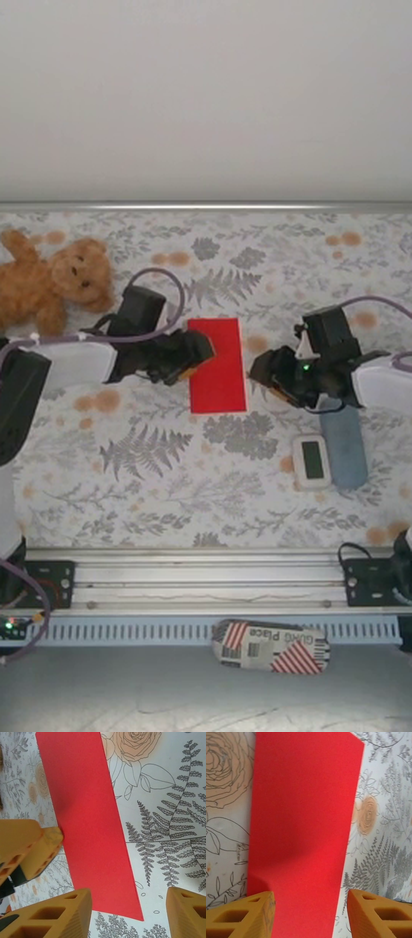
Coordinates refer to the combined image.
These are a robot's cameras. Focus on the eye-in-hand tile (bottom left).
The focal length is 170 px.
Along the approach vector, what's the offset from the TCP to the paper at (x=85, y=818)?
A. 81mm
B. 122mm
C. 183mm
A

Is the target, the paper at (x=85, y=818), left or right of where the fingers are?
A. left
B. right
A

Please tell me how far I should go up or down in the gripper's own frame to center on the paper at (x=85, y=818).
up: 15mm

